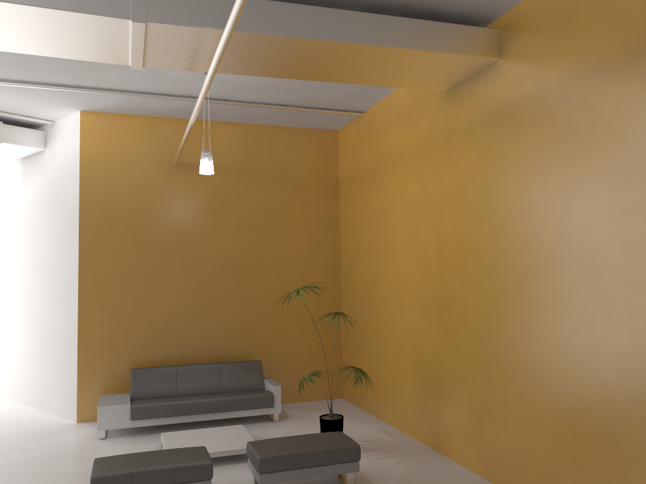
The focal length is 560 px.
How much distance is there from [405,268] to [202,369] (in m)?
3.36

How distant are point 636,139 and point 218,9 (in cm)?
330

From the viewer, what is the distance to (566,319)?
4.54m

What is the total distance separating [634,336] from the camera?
392 cm

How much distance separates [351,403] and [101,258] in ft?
14.4

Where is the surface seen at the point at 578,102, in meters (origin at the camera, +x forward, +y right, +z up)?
(4.43, 2.02, 1.11)

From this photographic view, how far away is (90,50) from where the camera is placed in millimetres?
4839

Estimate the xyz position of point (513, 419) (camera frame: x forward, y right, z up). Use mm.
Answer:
(5157, 1753, -1637)

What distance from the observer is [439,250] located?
6.40m

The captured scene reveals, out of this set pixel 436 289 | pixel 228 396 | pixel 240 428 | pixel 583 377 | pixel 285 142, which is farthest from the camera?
pixel 285 142

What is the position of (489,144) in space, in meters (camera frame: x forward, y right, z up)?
(5.52, 1.64, 0.97)

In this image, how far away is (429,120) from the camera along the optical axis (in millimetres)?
6632

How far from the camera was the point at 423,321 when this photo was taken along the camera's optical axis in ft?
22.1

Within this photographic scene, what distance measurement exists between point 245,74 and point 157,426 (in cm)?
496

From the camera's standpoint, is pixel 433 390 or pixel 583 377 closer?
pixel 583 377

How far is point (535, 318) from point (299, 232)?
4.92 meters

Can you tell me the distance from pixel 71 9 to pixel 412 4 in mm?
2876

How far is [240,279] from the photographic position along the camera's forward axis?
882cm

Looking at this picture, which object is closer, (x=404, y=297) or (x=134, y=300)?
(x=404, y=297)

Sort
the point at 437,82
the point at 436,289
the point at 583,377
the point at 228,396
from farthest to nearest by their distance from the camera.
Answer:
1. the point at 228,396
2. the point at 436,289
3. the point at 437,82
4. the point at 583,377

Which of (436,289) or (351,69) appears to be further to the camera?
(436,289)

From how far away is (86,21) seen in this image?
4.29 metres

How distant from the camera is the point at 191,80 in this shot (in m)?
7.01
